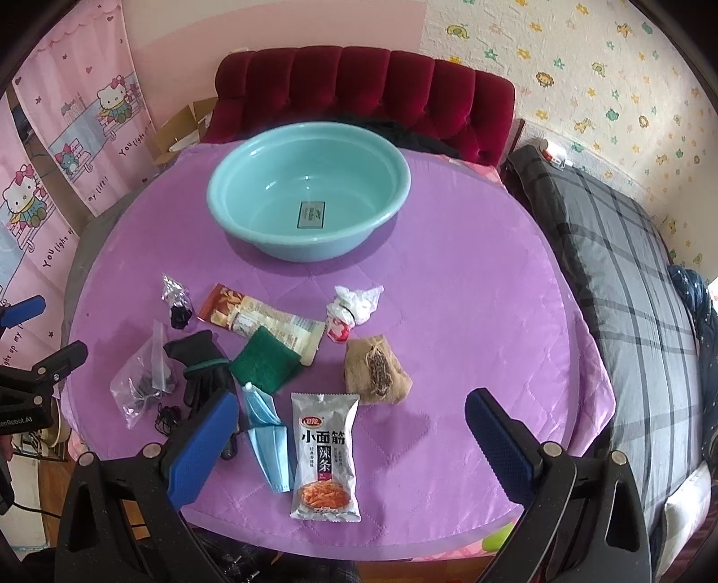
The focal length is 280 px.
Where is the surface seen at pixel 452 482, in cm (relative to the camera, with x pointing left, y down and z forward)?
(-10.8, 18.9, 24.8)

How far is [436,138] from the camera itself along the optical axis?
2.951 feet

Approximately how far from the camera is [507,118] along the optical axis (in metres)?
0.77

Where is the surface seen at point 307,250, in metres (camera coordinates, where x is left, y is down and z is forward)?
(0.053, -0.069, 0.305)

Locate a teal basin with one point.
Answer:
(310, 192)

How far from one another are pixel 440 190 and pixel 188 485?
1.670 feet

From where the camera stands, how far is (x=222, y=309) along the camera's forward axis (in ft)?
1.03

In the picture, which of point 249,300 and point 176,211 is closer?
point 249,300

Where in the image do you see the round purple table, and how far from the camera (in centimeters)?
(471, 292), 34.9 centimeters

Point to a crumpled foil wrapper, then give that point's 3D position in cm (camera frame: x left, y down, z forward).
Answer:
(172, 289), at (24.6, -2.9, 31.7)

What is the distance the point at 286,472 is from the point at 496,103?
1263mm

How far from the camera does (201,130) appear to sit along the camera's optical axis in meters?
0.83

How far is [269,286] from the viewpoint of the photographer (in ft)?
1.15

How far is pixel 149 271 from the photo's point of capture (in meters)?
0.34

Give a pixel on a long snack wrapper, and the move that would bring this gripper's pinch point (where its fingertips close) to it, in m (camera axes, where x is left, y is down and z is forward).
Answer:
(265, 321), offset (0.106, -0.024, 0.186)

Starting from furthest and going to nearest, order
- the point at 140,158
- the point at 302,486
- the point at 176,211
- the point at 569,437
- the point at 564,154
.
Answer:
1. the point at 140,158
2. the point at 564,154
3. the point at 176,211
4. the point at 569,437
5. the point at 302,486

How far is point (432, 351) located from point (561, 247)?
0.82 metres

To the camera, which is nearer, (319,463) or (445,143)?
(319,463)

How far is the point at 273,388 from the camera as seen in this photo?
28.6 centimetres

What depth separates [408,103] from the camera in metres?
0.82

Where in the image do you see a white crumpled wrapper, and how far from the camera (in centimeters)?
(352, 305), 29.7 centimeters

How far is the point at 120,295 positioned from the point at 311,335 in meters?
0.33

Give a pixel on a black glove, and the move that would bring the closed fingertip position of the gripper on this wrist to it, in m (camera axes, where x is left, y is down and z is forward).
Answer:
(202, 363), offset (0.163, 0.020, 0.129)
